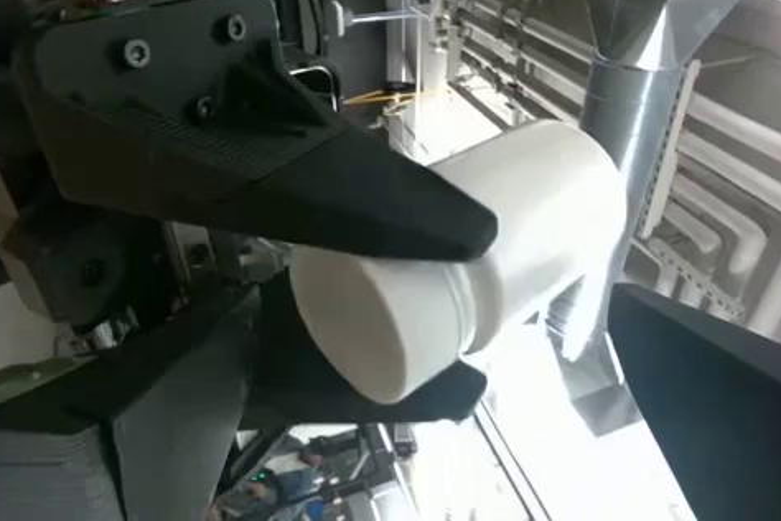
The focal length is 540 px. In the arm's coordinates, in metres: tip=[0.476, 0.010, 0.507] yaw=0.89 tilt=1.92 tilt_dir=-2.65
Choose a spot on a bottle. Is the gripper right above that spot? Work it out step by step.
Bottle: at (396, 314)
Spot straight below the gripper: (451, 312)
Error right in the image ≈ 0.005 m, ignoring height (the point only appears left of the landing spot because of the viewpoint)
Error up in the image ≈ -0.013 m
Image right, in the arm's axes = (cos(yaw), sin(yaw)) = (cos(0.89), sin(0.89)) = (0.629, 0.777)
Image up, in the arm's axes = (-sin(yaw), cos(yaw)) = (-0.777, 0.629)
Move = error right × image right + error up × image up = 0.005 × (0.629, 0.777) + (-0.013) × (-0.777, 0.629) = (0.013, -0.004) m
Target = tip + move = (0.476, 0.010) + (0.013, -0.004) = (0.489, 0.006) m
Length of the move = √(0.013² + (-0.004)²) = 0.014 m
Lined up (within 0.02 m)? 0.014 < 0.02, so yes
